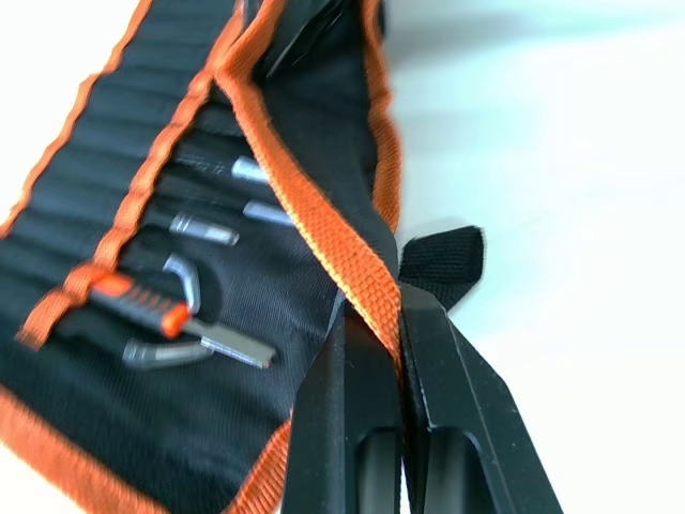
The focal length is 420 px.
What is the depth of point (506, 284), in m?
0.123
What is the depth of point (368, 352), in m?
0.067
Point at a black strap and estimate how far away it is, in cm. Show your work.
Location: (439, 263)
Edges: (415, 239), (480, 279)
Span in the image = √((480 − 415)² + (279 − 239)²) = 76 px
True span ≈ 2.3 cm
Distance from the camera = focal length × true span ÷ span in the image = 420 × 2.3 ÷ 76 = 12.7 cm
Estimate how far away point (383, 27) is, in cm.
17.1
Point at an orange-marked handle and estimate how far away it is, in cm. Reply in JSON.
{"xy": [134, 302], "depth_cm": 13.9}
